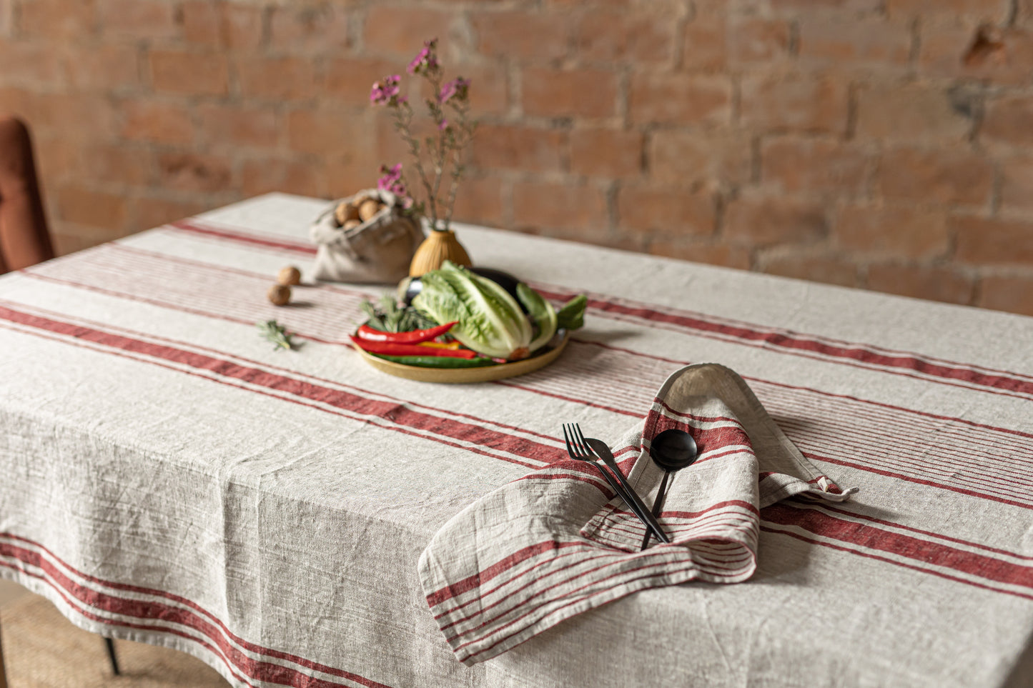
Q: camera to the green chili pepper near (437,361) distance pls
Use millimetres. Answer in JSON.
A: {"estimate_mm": 1865}
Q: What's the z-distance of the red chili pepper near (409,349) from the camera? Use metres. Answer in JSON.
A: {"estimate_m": 1.88}
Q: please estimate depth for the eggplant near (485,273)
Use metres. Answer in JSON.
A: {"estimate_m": 2.05}
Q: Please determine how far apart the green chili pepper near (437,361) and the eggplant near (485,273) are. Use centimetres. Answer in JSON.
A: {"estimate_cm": 23}
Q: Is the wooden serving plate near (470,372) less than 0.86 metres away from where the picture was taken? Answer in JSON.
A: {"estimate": false}
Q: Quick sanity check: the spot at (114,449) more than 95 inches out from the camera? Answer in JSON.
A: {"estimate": false}
